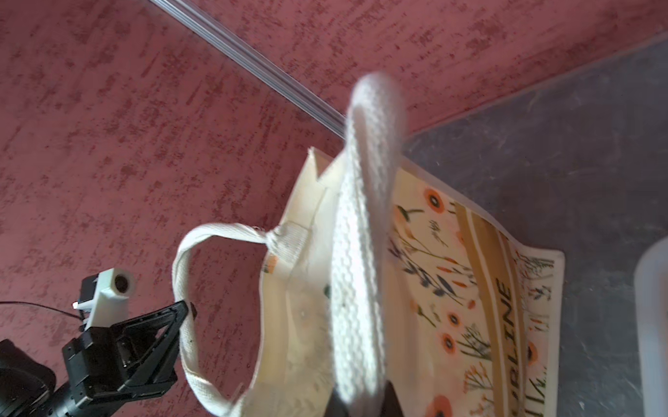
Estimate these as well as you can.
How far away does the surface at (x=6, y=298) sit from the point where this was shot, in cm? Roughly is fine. 55cm.
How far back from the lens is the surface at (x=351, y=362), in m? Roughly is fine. 0.08m.
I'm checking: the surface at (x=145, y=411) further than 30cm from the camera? Yes.
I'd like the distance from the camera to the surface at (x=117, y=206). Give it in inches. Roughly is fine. 25in.
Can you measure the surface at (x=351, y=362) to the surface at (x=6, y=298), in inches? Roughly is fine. 28in.
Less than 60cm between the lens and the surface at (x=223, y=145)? No.
